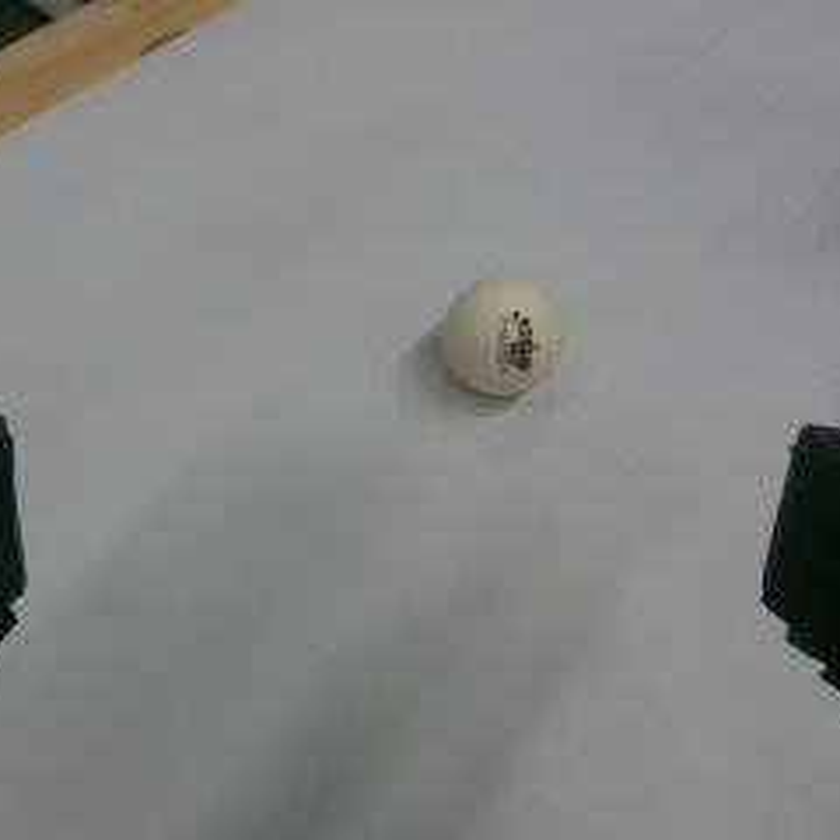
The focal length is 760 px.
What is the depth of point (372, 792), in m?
0.20
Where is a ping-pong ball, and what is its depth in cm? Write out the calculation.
Location: (505, 316)
Edge pixels: (442, 336), (561, 336)
Size in the image = 561 - 442 = 119 px
Real size ≈ 3.8 cm
Depth = focal length * real size / size in the image = 760 * 3.8 / 119 = 24.3 cm
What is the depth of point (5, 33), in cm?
168.0
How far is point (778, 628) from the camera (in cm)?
21.9
